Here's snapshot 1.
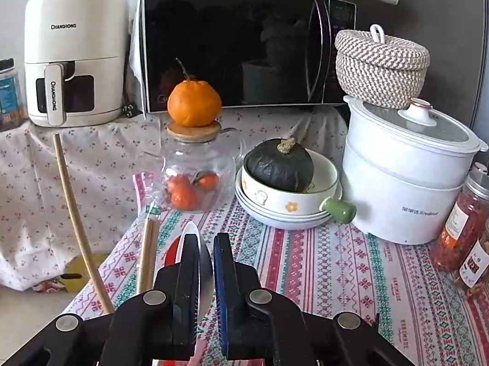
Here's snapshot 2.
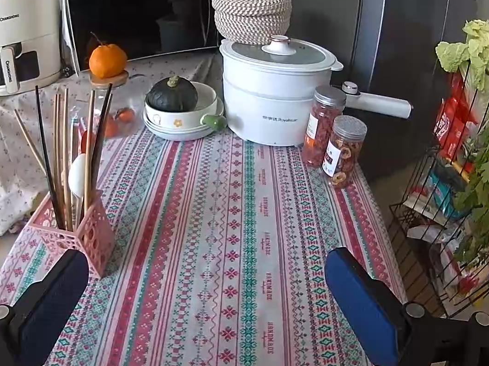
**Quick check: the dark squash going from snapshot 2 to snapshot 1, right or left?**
Right.

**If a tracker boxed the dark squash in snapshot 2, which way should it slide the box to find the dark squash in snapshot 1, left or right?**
Right.

